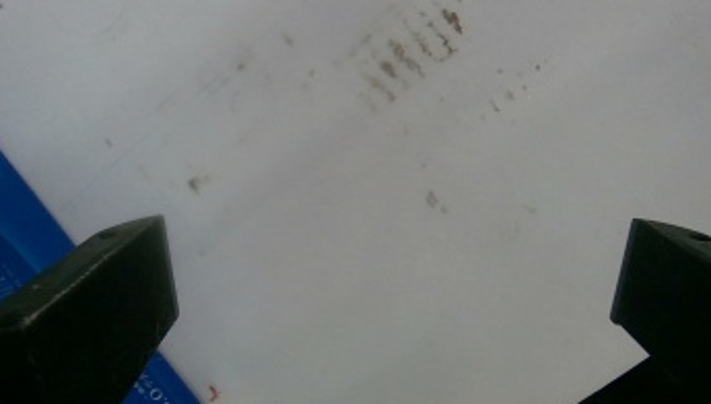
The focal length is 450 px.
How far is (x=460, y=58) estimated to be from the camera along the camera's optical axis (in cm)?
26.1

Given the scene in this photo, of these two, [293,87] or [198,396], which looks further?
[198,396]

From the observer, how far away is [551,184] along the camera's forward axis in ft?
0.88

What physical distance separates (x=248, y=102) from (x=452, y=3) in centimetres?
13.0

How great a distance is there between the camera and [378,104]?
0.867 ft

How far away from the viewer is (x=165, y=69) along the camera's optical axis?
0.869ft

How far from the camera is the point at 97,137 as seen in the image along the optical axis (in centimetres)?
27.0

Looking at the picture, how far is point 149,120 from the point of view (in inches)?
10.55

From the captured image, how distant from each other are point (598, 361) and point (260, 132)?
252mm

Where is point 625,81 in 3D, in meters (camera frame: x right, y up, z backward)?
(0.155, 0.069, -0.260)

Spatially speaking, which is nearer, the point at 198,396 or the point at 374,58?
the point at 374,58

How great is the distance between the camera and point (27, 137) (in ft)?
0.89

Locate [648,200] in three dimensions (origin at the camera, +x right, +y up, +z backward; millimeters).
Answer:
(174, 1, -267)

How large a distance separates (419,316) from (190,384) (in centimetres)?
15.4

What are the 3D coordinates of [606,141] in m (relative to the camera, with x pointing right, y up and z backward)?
(0.147, 0.035, -0.264)

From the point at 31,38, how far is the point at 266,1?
0.14 meters

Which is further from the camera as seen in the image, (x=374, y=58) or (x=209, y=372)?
(x=209, y=372)

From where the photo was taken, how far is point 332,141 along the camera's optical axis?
267 millimetres

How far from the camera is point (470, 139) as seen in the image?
0.27m

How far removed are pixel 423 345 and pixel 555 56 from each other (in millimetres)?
188
